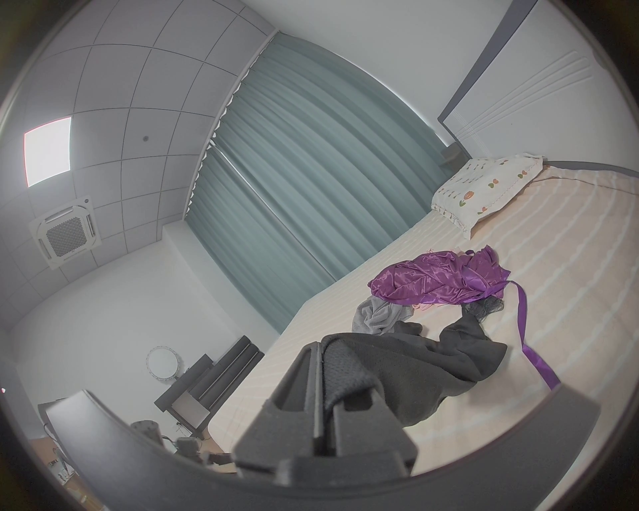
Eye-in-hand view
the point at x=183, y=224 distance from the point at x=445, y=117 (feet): 12.6
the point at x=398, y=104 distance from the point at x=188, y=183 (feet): 9.8
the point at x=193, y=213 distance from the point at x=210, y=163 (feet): 3.4
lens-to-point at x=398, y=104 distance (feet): 3.5
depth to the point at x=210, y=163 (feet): 6.7
